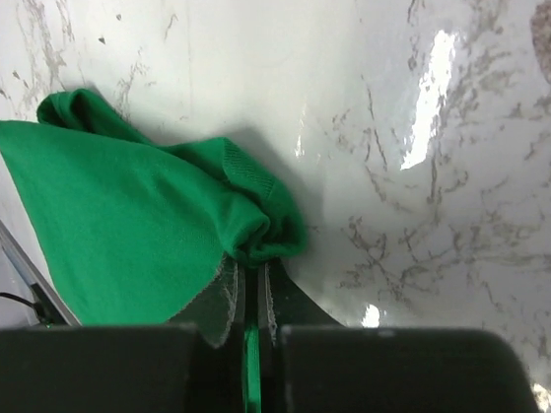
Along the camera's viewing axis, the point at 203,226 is 0.15 meters out.
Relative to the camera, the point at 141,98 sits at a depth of 0.18 meters.
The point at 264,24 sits 0.12 meters from the camera.
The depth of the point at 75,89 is 0.23 meters.
